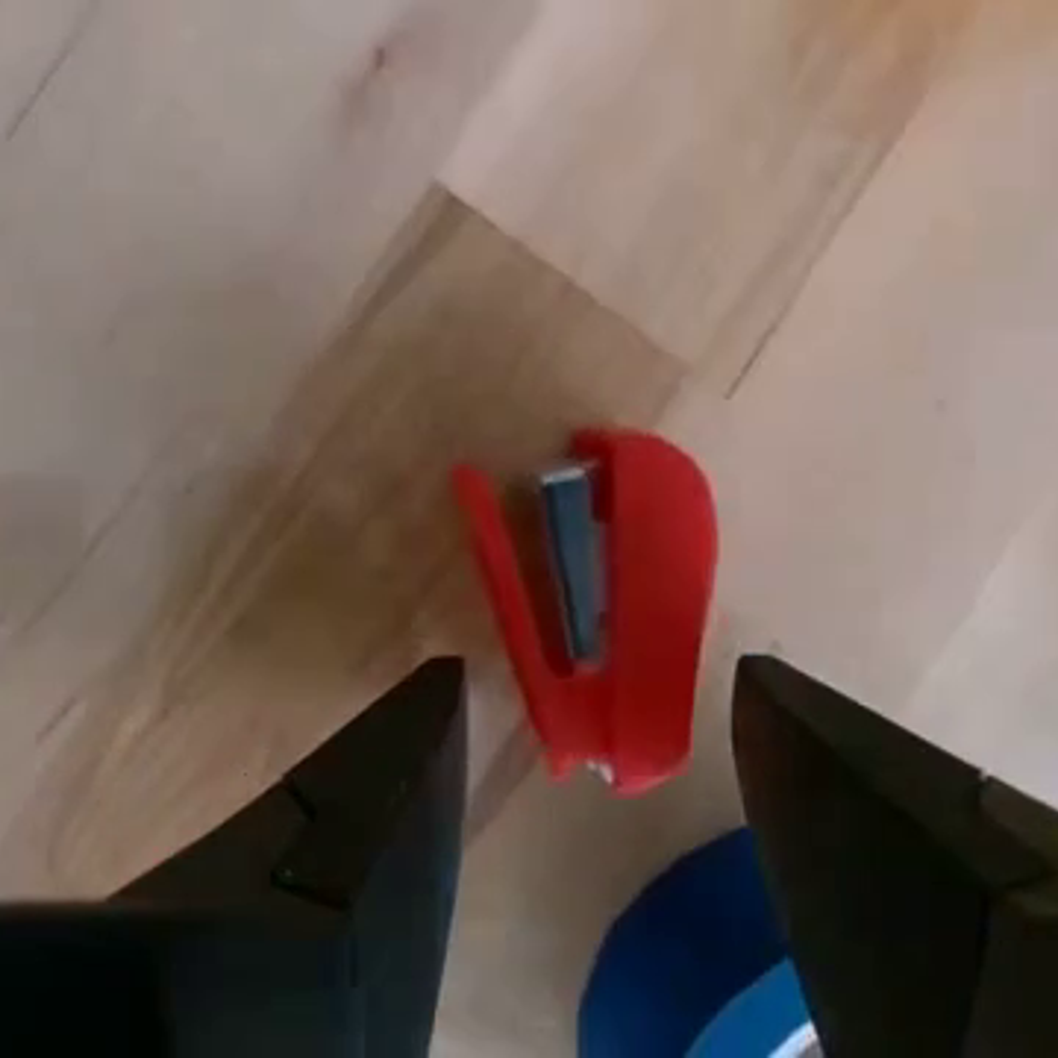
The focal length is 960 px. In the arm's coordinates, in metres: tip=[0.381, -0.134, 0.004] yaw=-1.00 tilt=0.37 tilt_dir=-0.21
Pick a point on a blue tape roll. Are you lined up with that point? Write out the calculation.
Blue tape roll: at (697, 956)
Where the gripper would land: (611, 695)
Offset right in the picture ~ 0.010 m
Offset up in the picture ~ -0.030 m
Picture right, in the arm's axes = (cos(yaw), sin(yaw)) = (cos(-1.00), sin(-1.00)) = (0.540, -0.841)
Picture up, in the arm's axes = (-sin(yaw), cos(yaw)) = (0.841, 0.540)
Move = offset right * picture right + offset up * picture up = 0.010 * (0.540, -0.841) + (-0.030) * (0.841, 0.540) = (-0.020, -0.025) m
New position = tip + move = (0.381, -0.134) + (-0.020, -0.025) = (0.361, -0.159) m
Length of the move = sqrt((-0.020)**2 + (-0.025)**2) = 0.032 m
Lined up (within 0.02 m)? 0.032 >= 0.02, so no
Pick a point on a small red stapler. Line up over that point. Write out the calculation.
Small red stapler: at (601, 636)
Where the gripper would land: (611, 695)
Offset right in the picture ~ -0.004 m
Offset up in the picture ~ 0.009 m
Picture right, in the arm's axes = (cos(yaw), sin(yaw)) = (cos(-1.00), sin(-1.00)) = (0.540, -0.841)
Picture up, in the arm's axes = (-sin(yaw), cos(yaw)) = (0.841, 0.540)
Move = offset right * picture right + offset up * picture up = -0.004 * (0.540, -0.841) + 0.009 * (0.841, 0.540) = (0.005, 0.008) m
New position = tip + move = (0.381, -0.134) + (0.005, 0.008) = (0.386, -0.126) m
Length of the move = sqrt(0.005**2 + 0.008**2) = 0.009 m
Lined up to begin with (within 0.02 m)? 0.009 < 0.02, so yes
